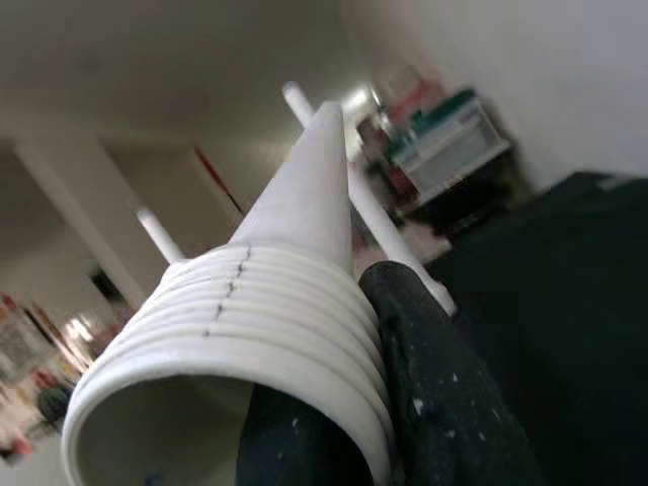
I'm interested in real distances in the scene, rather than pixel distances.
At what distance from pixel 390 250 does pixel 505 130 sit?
0.435 m

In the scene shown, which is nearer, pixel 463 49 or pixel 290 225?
pixel 290 225

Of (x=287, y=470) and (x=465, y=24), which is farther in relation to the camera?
(x=465, y=24)

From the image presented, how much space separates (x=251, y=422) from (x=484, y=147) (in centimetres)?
100.9

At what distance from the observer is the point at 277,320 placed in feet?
0.220

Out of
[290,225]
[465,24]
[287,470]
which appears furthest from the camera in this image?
[465,24]

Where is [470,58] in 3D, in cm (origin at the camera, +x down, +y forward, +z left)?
(-36.4, 82.5, -29.6)

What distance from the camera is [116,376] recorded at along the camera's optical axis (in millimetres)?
62

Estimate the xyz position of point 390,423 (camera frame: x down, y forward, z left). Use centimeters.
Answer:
(2.9, 6.4, -1.0)

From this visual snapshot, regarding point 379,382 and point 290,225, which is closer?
point 379,382

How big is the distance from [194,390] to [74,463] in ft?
0.069

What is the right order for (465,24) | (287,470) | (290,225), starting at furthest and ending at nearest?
1. (465,24)
2. (290,225)
3. (287,470)

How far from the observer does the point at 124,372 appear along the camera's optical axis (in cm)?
6.1

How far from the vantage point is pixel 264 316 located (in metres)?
0.067

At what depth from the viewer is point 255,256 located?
0.075 metres

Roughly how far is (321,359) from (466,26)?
0.902 metres

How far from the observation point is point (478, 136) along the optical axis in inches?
37.78

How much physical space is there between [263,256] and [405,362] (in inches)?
1.21

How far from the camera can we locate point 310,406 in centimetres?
6.1

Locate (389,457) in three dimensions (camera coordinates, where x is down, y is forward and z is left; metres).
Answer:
(0.033, 0.061, -0.010)

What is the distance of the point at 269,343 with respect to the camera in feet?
0.204

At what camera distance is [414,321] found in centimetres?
7.0
